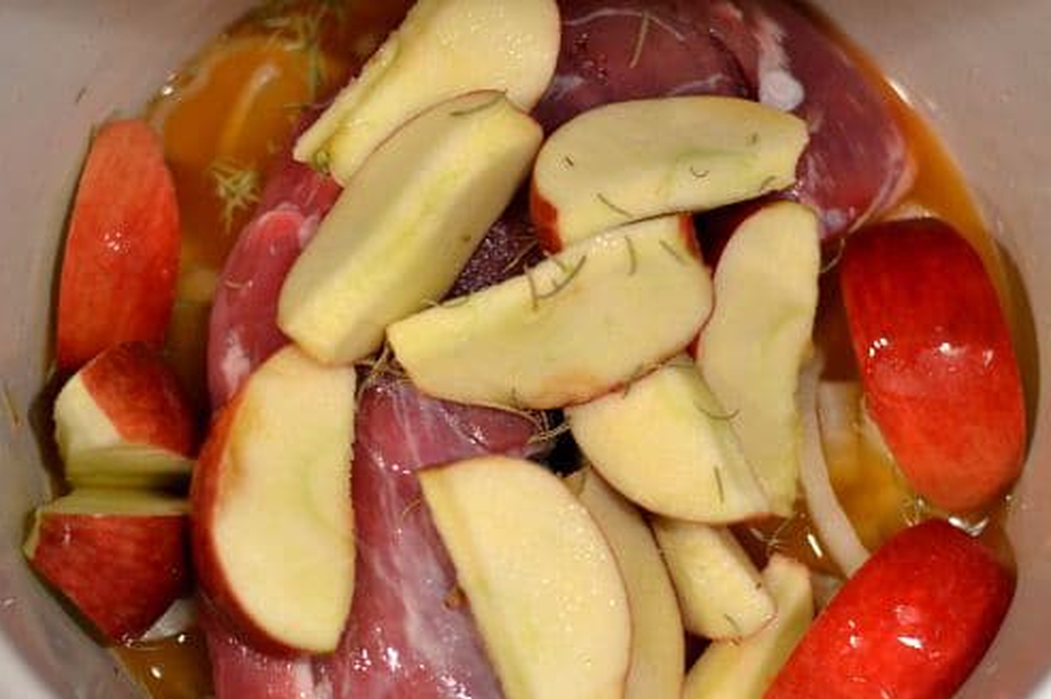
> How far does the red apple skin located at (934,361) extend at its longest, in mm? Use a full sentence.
The longest visible dimension of the red apple skin located at (934,361) is 68 mm.
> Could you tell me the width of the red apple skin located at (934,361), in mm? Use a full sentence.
The breadth of the red apple skin located at (934,361) is about 35 mm.
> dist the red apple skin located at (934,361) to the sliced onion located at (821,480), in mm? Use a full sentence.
The distance from the red apple skin located at (934,361) to the sliced onion located at (821,480) is 40 mm.
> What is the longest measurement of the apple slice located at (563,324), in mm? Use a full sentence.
The longest measurement of the apple slice located at (563,324) is around 67 mm.
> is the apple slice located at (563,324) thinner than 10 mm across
No.
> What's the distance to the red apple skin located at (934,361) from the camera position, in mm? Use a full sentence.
The distance between the camera and the red apple skin located at (934,361) comes out to 445 mm.
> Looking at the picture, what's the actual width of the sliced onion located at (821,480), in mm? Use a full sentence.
Measured across, the sliced onion located at (821,480) comes to 7 mm.
